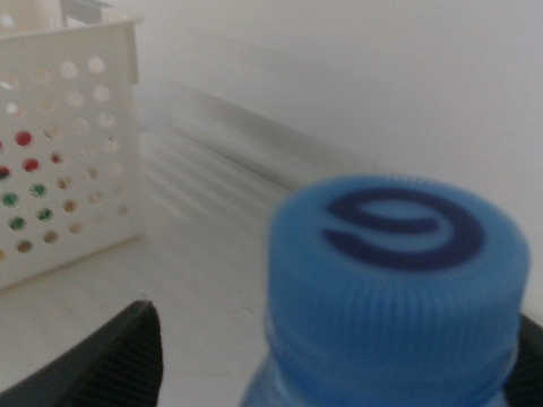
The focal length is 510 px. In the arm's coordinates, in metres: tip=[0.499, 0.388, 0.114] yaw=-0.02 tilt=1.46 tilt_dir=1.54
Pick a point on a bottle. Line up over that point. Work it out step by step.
Bottle: at (433, 292)
Spot straight below the gripper: below the image
Gap right in the image ≈ 0.079 m
Gap up in the image ≈ 0.150 m
Image right, in the arm's axes = (cos(yaw), sin(yaw)) = (cos(-0.02), sin(-0.02)) = (1.000, -0.020)
Image up, in the arm's axes = (-sin(yaw), cos(yaw)) = (0.020, 1.000)
Move = gap right × image right + gap up × image up = 0.079 × (1.000, -0.020) + 0.150 × (0.020, 1.000) = (0.082, 0.148) m
Target = tip + move = (0.499, 0.388) + (0.082, 0.148) = (0.581, 0.536) m
Length of the move = √(0.082² + 0.148²) = 0.169 m
Lined up to begin with (within 0.02 m)? 0.169 ≥ 0.02, so no
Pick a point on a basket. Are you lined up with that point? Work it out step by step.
Basket: at (34, 188)
Spot straight below the gripper: below the image
Gap right in the image ≈ -0.155 m
Gap up in the image ≈ 0.182 m
Image right, in the arm's axes = (cos(yaw), sin(yaw)) = (cos(-0.02), sin(-0.02)) = (1.000, -0.020)
Image up, in the arm's axes = (-sin(yaw), cos(yaw)) = (0.020, 1.000)
Move = gap right × image right + gap up × image up = -0.155 × (1.000, -0.020) + 0.182 × (0.020, 1.000) = (-0.151, 0.185) m
Target = tip + move = (0.499, 0.388) + (-0.151, 0.185) = (0.348, 0.573) m
Length of the move = √((-0.151)² + 0.185²) = 0.239 m
Lined up (within 0.02 m)? 0.239 ≥ 0.02, so no
